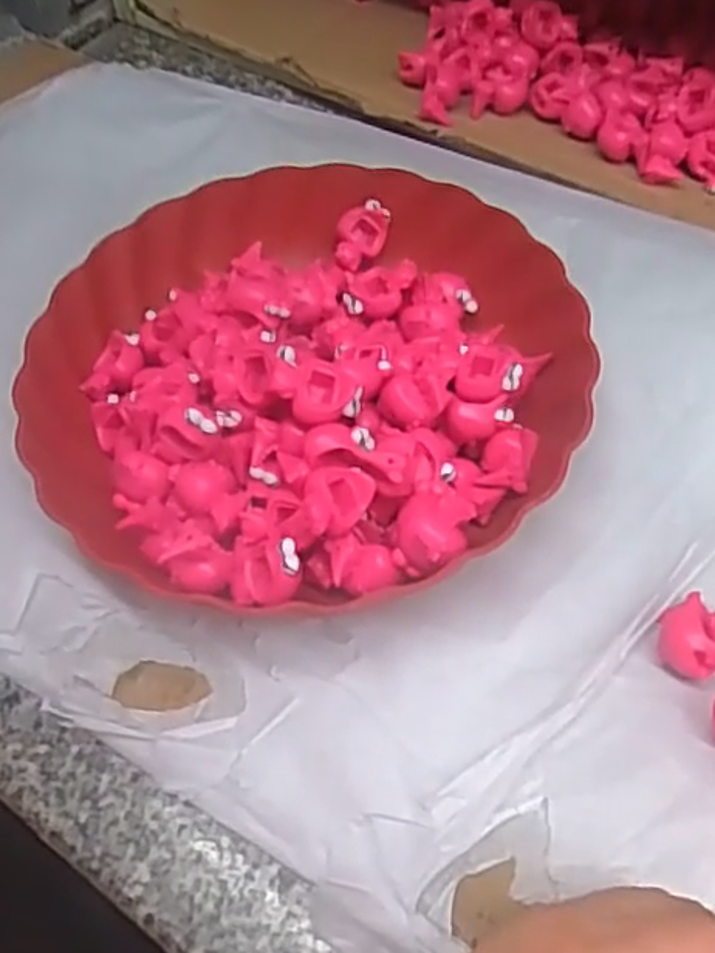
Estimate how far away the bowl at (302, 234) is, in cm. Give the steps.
Opposite edges: (11, 386), (597, 386)
Actual size: about 26.1 cm
Size in the image = 597 - 11 = 586 px
Focal length: about 920 px
Distance = focal length * actual size / size in the image = 920 * 26.1 / 586 = 41.0 cm
